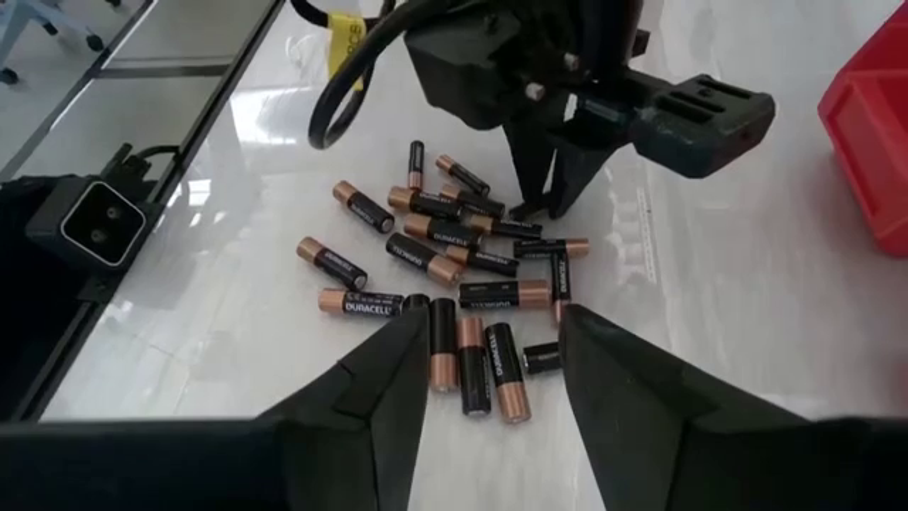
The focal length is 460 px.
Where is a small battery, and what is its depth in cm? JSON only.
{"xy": [471, 347], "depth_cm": 23.3}
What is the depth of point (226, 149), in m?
0.36
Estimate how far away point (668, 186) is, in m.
0.28
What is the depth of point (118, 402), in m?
0.26
